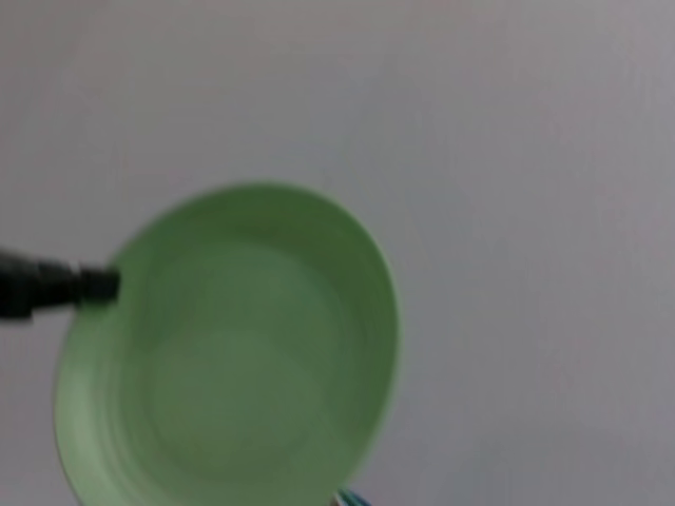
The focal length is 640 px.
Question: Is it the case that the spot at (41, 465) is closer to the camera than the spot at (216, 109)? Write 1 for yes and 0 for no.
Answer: 1

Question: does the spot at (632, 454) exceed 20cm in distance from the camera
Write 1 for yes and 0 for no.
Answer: 1

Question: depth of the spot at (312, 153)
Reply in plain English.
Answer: Relative to the camera, the spot at (312, 153) sits at a depth of 73cm.

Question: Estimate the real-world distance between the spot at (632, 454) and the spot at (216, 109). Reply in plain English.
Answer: Measured in 3D, the distance from the spot at (632, 454) to the spot at (216, 109) is 55cm.

